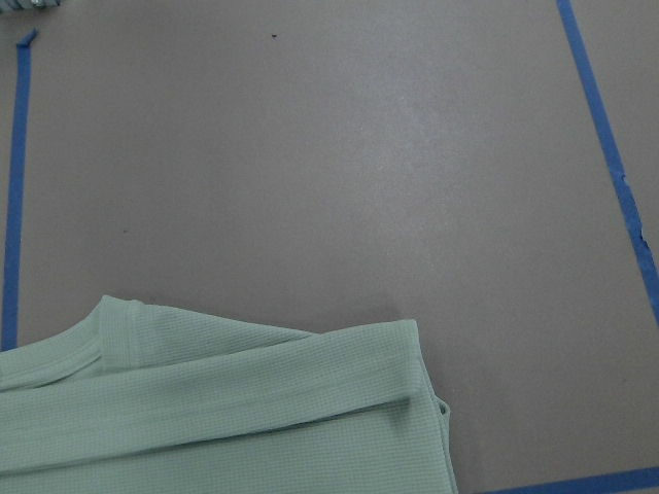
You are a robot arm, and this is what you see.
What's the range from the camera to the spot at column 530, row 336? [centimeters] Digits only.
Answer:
28.6
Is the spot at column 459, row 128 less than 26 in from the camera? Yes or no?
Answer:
Yes
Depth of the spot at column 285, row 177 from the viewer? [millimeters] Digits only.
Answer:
319
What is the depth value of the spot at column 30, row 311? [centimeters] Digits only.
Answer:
29.8
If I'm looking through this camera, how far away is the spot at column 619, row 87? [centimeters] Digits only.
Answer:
33.2
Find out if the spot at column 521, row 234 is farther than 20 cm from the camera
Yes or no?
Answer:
Yes
